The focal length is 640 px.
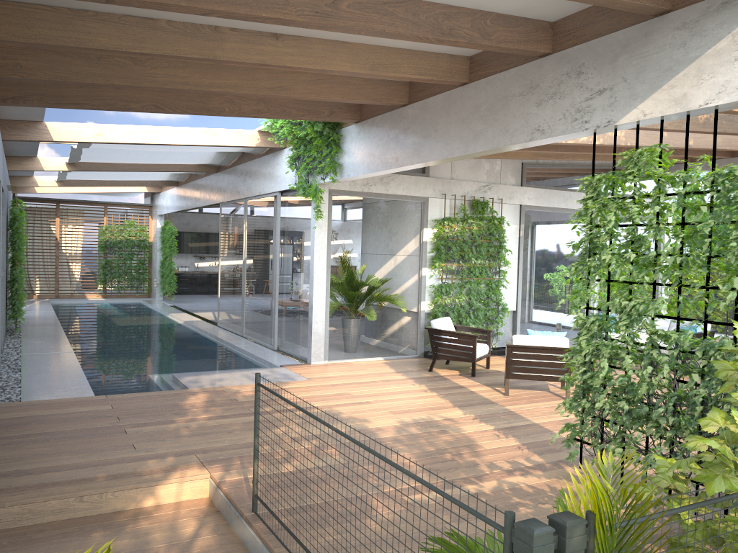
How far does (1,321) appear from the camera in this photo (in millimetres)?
9743

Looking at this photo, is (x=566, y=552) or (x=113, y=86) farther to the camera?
(x=113, y=86)

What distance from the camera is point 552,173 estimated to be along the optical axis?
11.8 meters

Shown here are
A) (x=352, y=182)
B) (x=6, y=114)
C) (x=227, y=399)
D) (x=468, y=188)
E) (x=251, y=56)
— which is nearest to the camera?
(x=251, y=56)

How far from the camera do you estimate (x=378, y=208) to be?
1011cm

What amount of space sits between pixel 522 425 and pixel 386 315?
408 centimetres

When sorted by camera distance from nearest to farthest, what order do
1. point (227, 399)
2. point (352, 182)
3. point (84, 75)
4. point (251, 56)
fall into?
1. point (251, 56)
2. point (84, 75)
3. point (227, 399)
4. point (352, 182)

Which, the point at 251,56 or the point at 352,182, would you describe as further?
the point at 352,182

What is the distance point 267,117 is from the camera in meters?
7.81

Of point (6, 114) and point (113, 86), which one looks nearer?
point (113, 86)

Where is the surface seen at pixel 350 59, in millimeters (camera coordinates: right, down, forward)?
(-163, -1932, 5682)

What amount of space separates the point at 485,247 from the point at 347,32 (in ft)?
22.5

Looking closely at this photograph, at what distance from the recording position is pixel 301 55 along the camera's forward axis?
5463mm

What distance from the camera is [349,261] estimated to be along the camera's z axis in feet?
32.5

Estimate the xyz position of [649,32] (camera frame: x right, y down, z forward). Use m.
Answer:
(1.96, -1.70, 4.47)

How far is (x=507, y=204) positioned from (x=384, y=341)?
3385 mm

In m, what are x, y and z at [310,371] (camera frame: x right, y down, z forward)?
(-0.83, 1.35, 9.09)

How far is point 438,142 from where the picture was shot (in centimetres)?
672

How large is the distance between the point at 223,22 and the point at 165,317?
12.3m

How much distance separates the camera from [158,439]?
223 inches

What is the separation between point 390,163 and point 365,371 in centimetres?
315

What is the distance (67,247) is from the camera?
2081cm

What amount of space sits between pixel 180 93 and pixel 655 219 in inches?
206
